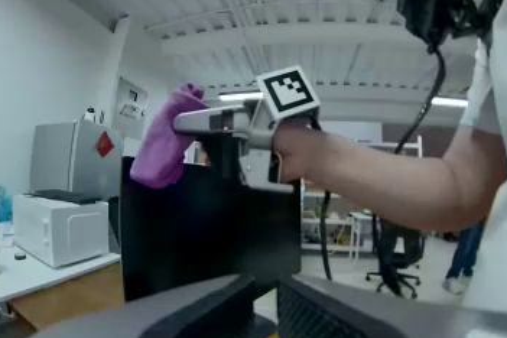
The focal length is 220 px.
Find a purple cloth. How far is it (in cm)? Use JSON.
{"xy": [156, 168], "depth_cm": 25.2}
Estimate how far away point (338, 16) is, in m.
1.768
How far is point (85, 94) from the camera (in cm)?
165.3
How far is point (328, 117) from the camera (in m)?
3.485
